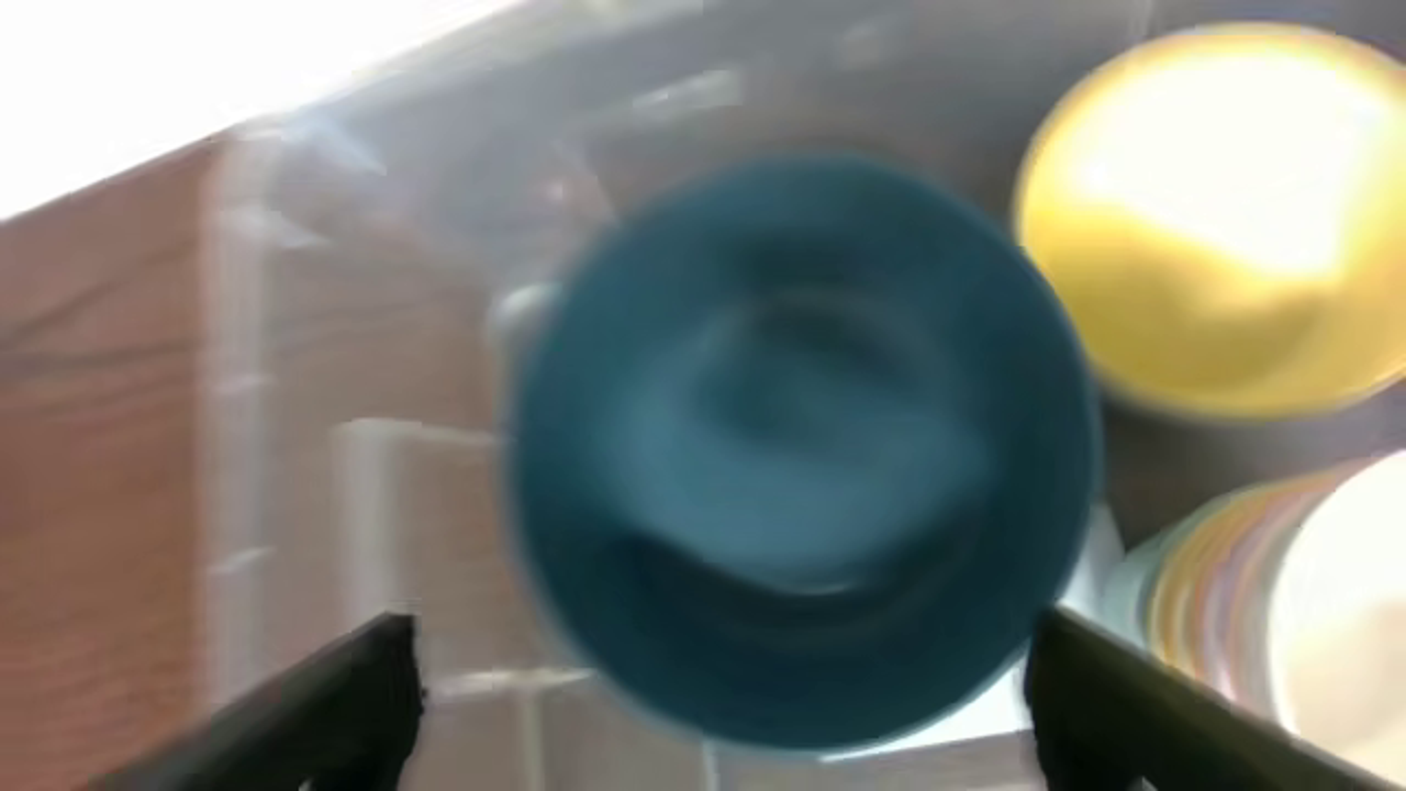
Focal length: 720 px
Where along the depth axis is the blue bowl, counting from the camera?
25.8 cm
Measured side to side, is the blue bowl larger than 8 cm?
yes
